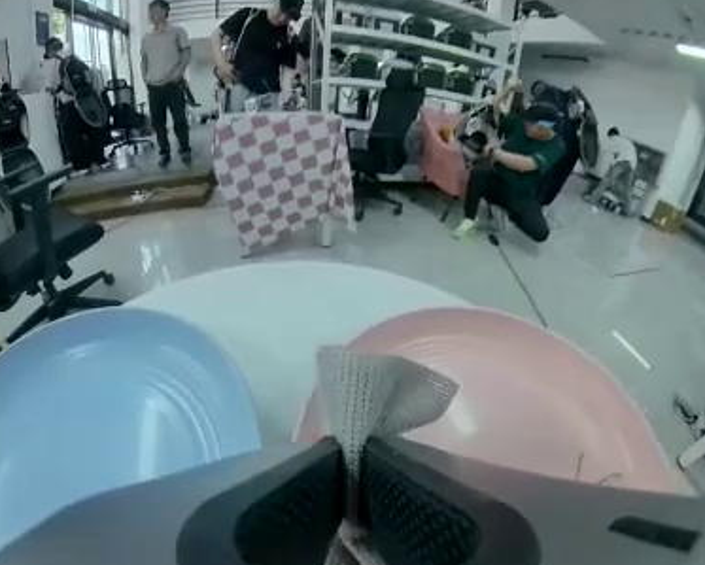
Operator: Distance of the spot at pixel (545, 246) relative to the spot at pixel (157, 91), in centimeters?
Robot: Looks like 370.9 centimeters.
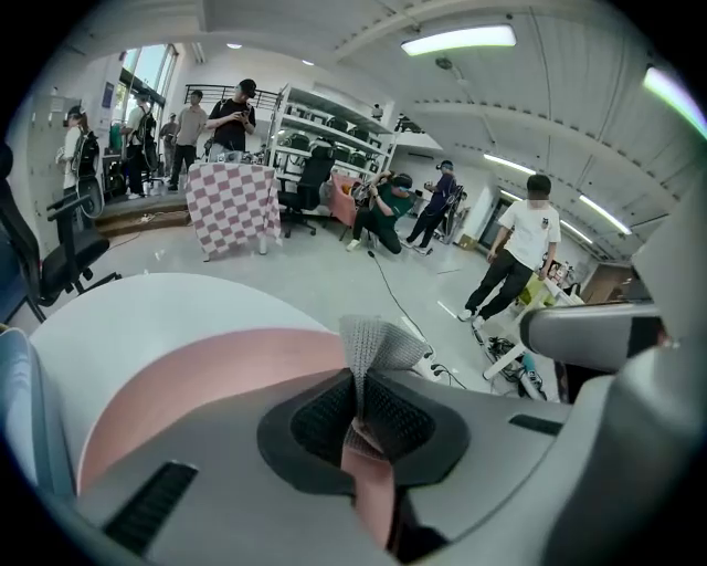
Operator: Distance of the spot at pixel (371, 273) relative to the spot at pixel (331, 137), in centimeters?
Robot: Looks like 227.0 centimeters.
